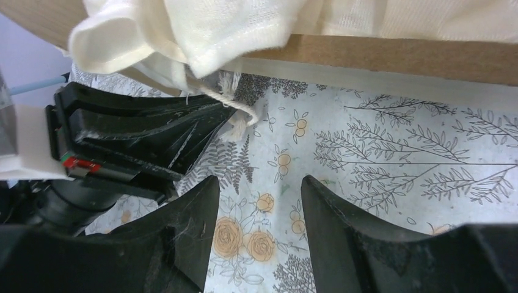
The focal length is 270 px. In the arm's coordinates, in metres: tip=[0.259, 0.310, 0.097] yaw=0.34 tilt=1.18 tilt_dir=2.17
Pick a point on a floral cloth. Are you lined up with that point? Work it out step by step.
Floral cloth: pixel (414, 157)
Where the gripper would land if lowered vertically: (318, 191)
Error right in the picture ≈ 0.073 m
Error up in the picture ≈ 0.022 m
Picture right, in the arm's axes = (cos(yaw), sin(yaw)) = (cos(0.34), sin(0.34)) = (0.943, 0.333)
Picture up, in the arm's axes = (-sin(yaw), cos(yaw)) = (-0.333, 0.943)
Move = error right × picture right + error up × picture up = 0.073 × (0.943, 0.333) + 0.022 × (-0.333, 0.943) = (0.062, 0.045) m
New position = tip + move = (0.259, 0.310) + (0.062, 0.045) = (0.321, 0.355) m
Distance to move = √(0.062² + 0.045²) = 0.077 m
Lined up (within 0.02 m)? 0.077 ≥ 0.02, so no
